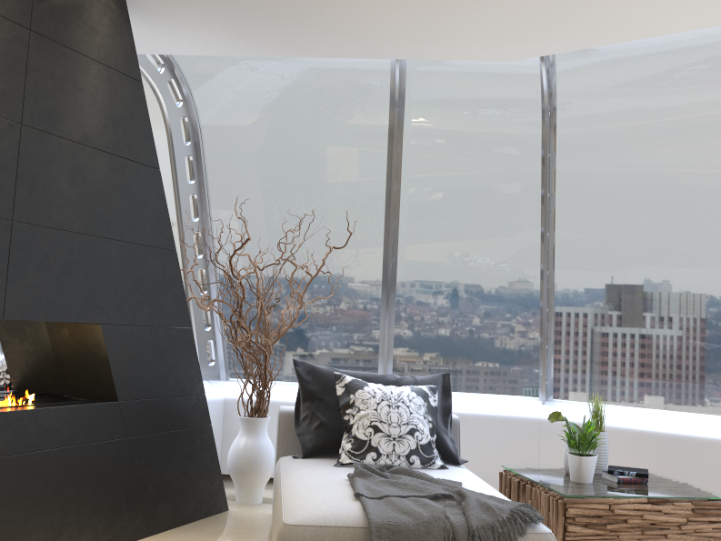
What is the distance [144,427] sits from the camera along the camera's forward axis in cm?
441

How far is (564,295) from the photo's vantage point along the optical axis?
6.27m

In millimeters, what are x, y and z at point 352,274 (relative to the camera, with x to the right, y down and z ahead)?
(-66, 29, 6449)

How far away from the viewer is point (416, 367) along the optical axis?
6.57m

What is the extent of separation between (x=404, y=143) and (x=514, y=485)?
8.96ft

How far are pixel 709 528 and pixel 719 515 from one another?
9cm

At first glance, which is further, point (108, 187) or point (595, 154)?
point (595, 154)

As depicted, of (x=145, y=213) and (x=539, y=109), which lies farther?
(x=539, y=109)

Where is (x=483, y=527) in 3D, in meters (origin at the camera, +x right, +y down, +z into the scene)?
(0.50, 1.04, 3.28)

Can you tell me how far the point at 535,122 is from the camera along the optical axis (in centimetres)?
605

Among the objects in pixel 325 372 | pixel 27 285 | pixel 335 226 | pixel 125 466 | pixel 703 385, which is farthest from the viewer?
pixel 335 226

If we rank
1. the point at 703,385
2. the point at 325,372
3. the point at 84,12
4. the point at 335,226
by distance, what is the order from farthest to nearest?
the point at 335,226 > the point at 703,385 > the point at 325,372 > the point at 84,12

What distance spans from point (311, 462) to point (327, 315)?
2.14m

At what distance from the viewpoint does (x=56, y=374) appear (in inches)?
170

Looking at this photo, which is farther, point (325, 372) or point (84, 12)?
point (325, 372)

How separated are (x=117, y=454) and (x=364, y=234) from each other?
2.80 meters

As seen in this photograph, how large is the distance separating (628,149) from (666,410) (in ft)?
6.35

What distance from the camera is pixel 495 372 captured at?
6.52 meters

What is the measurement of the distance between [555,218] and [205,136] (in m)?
2.80

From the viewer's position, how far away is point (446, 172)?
245 inches

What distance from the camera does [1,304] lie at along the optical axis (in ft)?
11.5

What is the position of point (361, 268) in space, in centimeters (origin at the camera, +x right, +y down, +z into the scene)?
(1, -1, 643)

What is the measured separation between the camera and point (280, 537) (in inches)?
127
